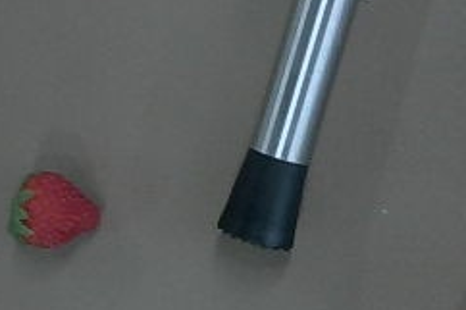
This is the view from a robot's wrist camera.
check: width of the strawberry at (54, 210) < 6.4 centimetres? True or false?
True.
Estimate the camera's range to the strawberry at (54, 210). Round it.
From the viewpoint of this photo, the strawberry at (54, 210) is 0.37 metres away.
